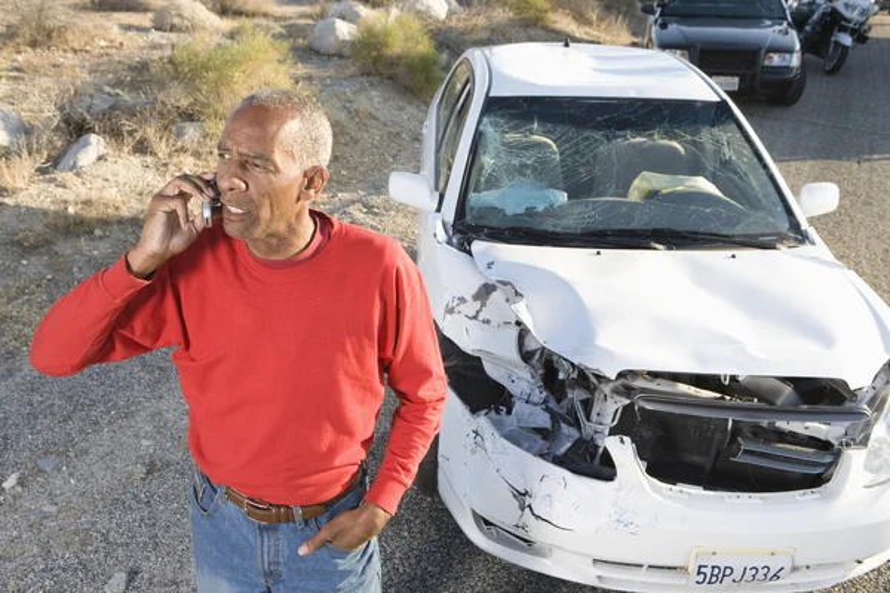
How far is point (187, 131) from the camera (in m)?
7.082
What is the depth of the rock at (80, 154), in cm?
643.8
